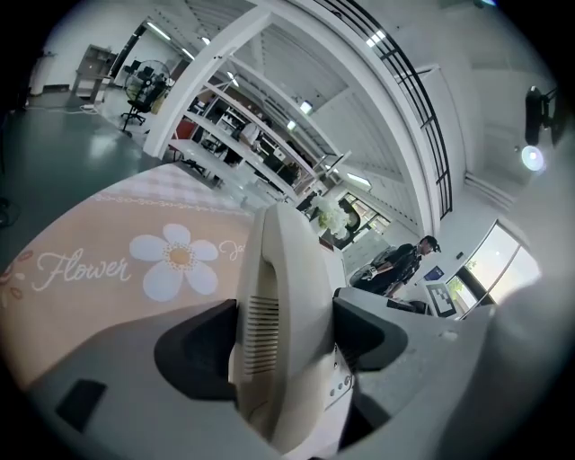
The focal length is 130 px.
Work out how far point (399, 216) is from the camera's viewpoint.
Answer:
About 3256 millimeters
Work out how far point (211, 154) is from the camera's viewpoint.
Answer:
About 1864 millimeters
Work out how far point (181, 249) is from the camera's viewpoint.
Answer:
About 238 millimeters
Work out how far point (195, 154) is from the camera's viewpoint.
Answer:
About 1439 millimeters
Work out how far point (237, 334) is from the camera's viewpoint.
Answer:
About 79 millimeters
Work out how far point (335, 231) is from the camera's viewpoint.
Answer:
About 387 millimeters
